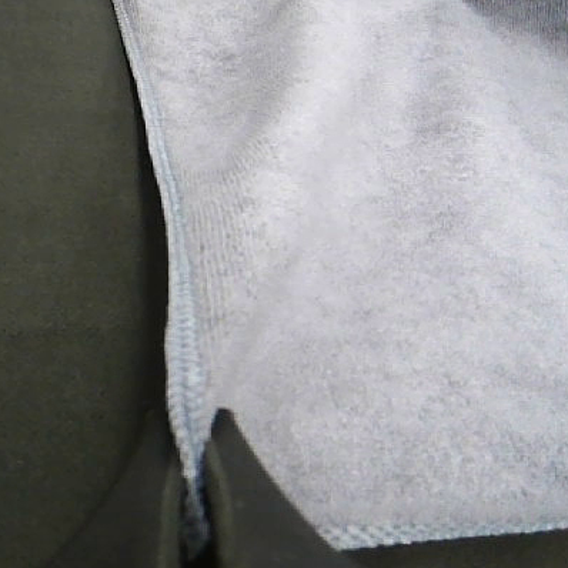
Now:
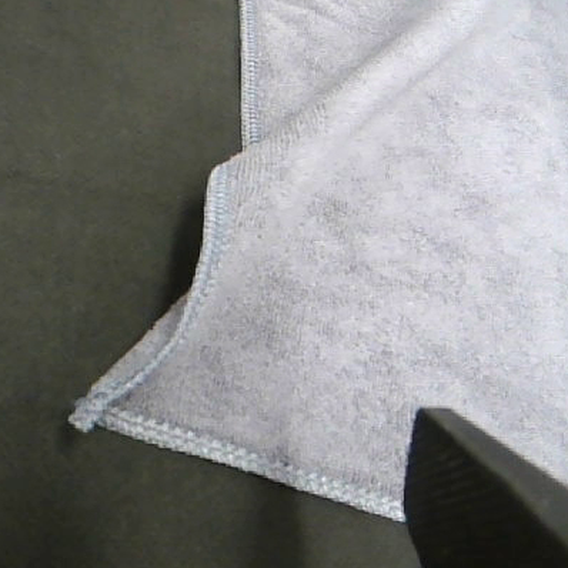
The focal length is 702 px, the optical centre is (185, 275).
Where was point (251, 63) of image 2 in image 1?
[157, 160]
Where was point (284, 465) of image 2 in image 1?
hidden
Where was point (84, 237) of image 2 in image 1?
[13, 386]
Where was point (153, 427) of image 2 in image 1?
hidden
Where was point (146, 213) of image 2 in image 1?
[73, 343]
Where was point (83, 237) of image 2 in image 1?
[12, 387]
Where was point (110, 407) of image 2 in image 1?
hidden
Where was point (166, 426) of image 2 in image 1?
hidden
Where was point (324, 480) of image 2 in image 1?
out of view
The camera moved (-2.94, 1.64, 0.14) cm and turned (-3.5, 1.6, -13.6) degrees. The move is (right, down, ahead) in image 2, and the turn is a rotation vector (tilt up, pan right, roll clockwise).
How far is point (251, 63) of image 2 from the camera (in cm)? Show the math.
Match in image 1: (157, 160)
Lens distortion: small
Corrected for the turn = (157, 160) rotated by (3.5, -1.6, 13.6) degrees = (170, 110)
Parallax in x = 170 − 251 = -81 px
Pixels from centre = 170 − 185 = -15 px
Depth = (focal length × move right − pixels from centre × move ahead) / parallax = (702 × (-2.94) − (-15) × 0.14) / (-81) = (-2063.88 − (-2.1)) / (-81) = -2061.78 / (-81) = 25.5 cm
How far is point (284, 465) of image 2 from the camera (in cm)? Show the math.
Match in image 1: hidden, so can't triangulate
Estimated depth ≈ 18.1 cm
